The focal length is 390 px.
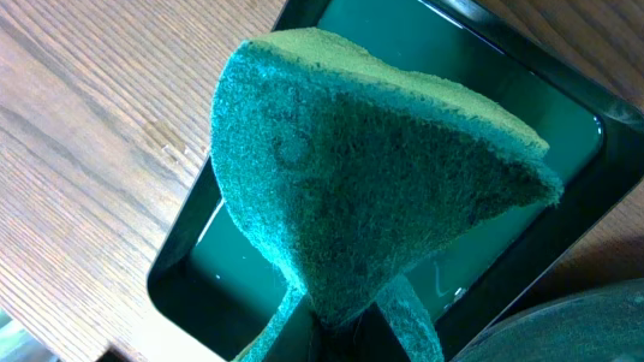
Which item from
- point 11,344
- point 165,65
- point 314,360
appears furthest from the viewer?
point 11,344

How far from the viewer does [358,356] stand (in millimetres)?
71

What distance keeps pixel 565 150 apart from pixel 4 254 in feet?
1.543

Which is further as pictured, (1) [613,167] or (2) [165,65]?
(2) [165,65]

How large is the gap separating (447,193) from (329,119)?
0.086 feet

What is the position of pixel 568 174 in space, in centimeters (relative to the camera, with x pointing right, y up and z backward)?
(14.2, 0.3, -21.7)

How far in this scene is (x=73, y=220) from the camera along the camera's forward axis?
337mm

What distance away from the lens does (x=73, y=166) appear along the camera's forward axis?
0.320m

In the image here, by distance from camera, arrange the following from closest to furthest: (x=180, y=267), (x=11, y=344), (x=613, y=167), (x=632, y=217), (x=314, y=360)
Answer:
(x=314, y=360) < (x=613, y=167) < (x=632, y=217) < (x=180, y=267) < (x=11, y=344)

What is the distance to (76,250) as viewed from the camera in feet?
1.136

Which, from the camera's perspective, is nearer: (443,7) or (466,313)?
(443,7)

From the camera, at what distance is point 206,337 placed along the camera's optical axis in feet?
0.924

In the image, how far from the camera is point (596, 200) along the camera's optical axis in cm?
19.5

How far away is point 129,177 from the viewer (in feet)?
1.009

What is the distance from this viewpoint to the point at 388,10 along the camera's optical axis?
219mm

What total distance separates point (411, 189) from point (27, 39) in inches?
13.48

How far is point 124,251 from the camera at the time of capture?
332mm

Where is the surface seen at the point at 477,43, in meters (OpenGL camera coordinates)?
(0.086, 0.076, -0.212)

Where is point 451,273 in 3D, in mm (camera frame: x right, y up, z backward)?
(85, -61, -254)

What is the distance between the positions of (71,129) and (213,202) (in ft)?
0.440

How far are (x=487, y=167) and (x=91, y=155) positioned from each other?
1.051ft

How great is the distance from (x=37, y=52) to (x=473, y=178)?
34.4cm
